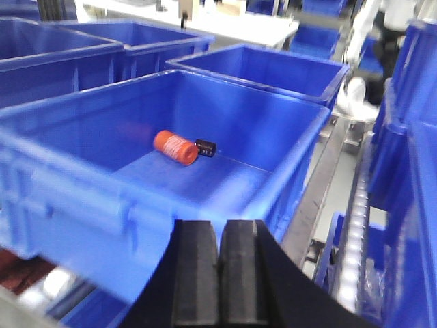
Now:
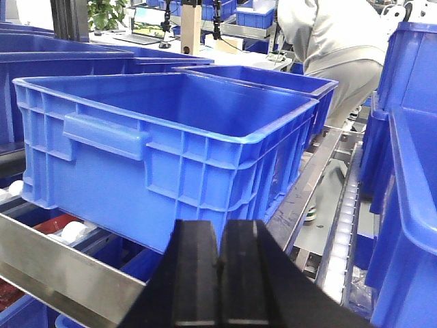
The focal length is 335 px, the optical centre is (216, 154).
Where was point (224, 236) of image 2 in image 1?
on the gripper
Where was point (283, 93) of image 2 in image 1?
[290, 98]
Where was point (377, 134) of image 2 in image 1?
[393, 146]
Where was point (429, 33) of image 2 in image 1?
out of view
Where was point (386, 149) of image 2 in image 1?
[402, 173]
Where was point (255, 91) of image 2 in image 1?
[259, 94]
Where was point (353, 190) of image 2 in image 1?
[361, 203]
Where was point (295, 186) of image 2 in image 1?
[300, 206]
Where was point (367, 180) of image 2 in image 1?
[377, 194]
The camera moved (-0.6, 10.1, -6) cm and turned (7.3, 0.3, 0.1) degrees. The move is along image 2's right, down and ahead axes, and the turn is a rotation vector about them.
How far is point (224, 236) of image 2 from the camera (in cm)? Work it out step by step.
In image 1: it moves with the camera, so can't triangulate
Depth by eye: about 10.7 cm
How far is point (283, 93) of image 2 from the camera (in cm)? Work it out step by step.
In image 1: (290, 98)
Lens distortion: small
With the camera's turn undone = (290, 98) rotated by (-7.3, -0.3, -0.1) degrees = (287, 141)
Parallax in y = 141 - 93 = 48 px
Pixels from centre = 141 - 154 = -13 px
Depth = (focal length * move down - pixels from centre * move ahead) / parallax = (335 * 10.1 - (-13) * (-6)) / 48 = (3383.5 - 78) / 48 = 3305.5 / 48 = 68.9 cm
